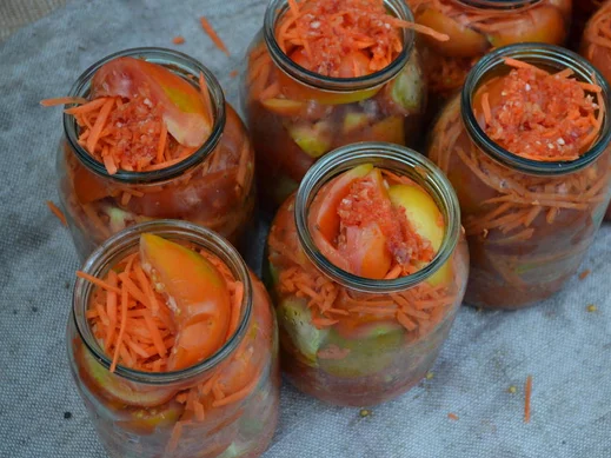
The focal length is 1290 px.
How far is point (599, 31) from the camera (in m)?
0.725
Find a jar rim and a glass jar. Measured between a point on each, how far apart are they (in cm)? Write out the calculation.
Jar rim: at (126, 247), depth ≈ 63.0 cm
Glass jar: at (357, 300), depth ≈ 63.4 cm
Difference across the image ≈ 11.6 cm
Depth difference = 63.4 - 63.0 = 0.4 cm
Straight-line distance = √(difference across the image² + depth difference²) = √(11.6² + 0.4²) = 11.6 cm
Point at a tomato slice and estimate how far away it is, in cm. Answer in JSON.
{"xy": [188, 298], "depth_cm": 59.7}
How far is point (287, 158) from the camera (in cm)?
71.3
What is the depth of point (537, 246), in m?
0.702
